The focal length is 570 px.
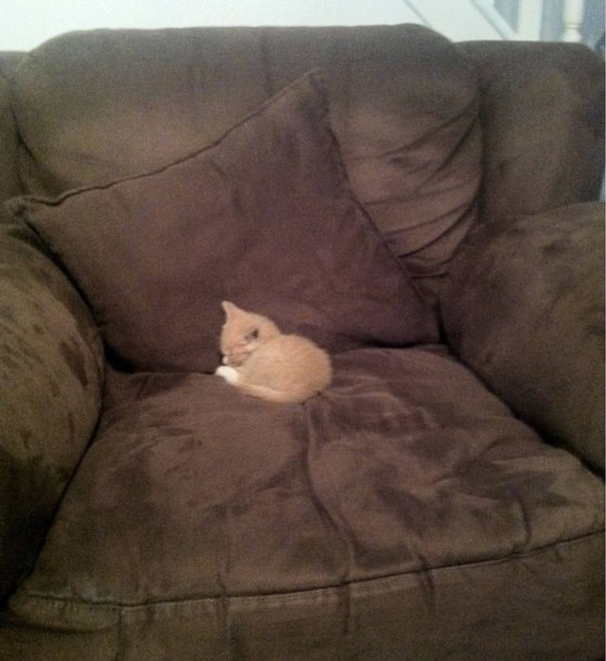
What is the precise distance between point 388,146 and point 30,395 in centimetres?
86

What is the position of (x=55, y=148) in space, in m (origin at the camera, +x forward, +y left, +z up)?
(1.16, 0.50, 0.37)

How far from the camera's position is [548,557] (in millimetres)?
696

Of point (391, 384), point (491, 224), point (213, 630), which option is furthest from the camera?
point (491, 224)

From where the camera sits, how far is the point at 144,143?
1.17 metres

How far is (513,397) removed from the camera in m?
0.96

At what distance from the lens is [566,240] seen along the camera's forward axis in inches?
39.3

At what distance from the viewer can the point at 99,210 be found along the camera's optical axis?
1047mm

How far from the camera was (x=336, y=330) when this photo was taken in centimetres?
117

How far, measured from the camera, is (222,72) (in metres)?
1.20

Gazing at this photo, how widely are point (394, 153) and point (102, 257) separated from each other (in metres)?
0.64

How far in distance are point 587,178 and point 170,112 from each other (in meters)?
0.91

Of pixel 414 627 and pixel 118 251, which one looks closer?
pixel 414 627

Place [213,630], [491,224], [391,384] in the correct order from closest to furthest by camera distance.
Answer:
1. [213,630]
2. [391,384]
3. [491,224]

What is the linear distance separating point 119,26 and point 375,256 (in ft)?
3.12

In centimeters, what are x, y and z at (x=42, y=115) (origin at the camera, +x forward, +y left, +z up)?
(116, 53, 43)

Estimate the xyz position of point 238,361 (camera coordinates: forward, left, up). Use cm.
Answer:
(114, 13, -6)

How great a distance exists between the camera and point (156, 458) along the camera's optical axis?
82 cm

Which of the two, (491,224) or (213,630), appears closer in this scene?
(213,630)

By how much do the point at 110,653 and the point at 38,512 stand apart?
0.60 ft

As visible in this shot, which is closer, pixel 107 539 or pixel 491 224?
pixel 107 539

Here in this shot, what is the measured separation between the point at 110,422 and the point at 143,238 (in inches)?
13.4

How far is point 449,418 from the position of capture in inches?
35.5
